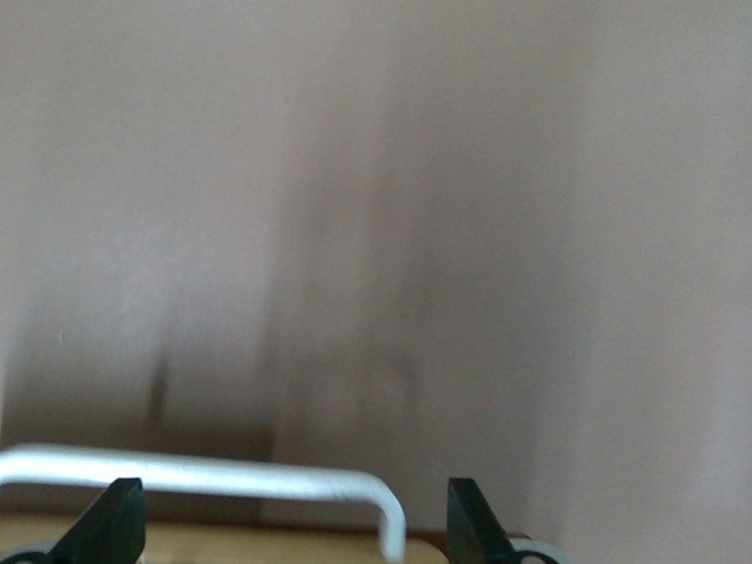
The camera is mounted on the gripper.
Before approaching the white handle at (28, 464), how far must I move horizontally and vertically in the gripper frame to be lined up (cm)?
left: 13.8 centimetres, down: 2.9 centimetres
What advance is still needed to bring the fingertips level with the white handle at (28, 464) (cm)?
8.6 centimetres
